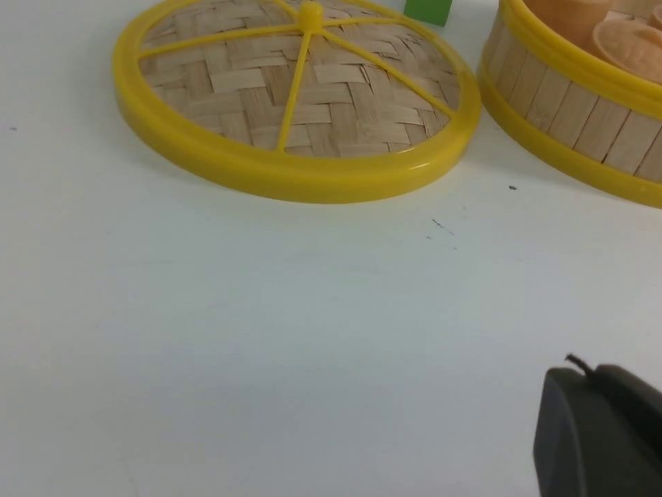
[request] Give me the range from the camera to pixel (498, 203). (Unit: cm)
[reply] Roughly 34.1 centimetres.
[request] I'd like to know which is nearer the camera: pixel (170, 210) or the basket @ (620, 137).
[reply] Pixel (170, 210).
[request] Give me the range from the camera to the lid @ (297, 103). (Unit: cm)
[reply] Roughly 32.9 centimetres.
